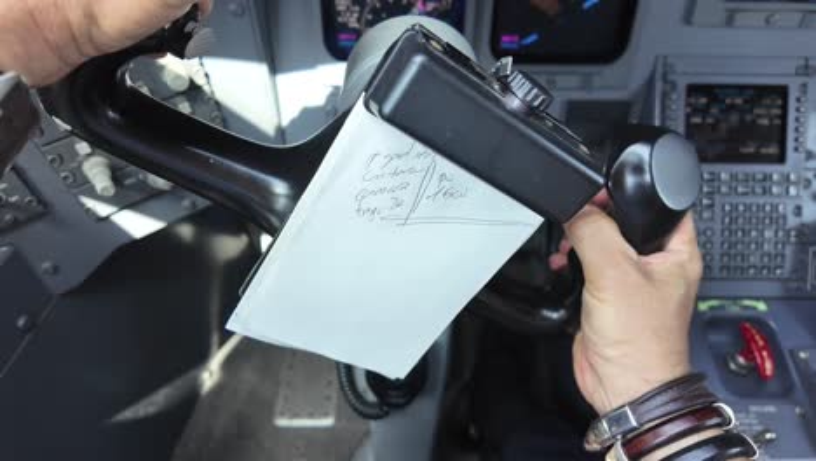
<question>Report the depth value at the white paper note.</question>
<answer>about 50.6 cm</answer>
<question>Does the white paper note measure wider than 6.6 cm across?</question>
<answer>yep</answer>
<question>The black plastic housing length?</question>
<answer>about 12.2 cm</answer>
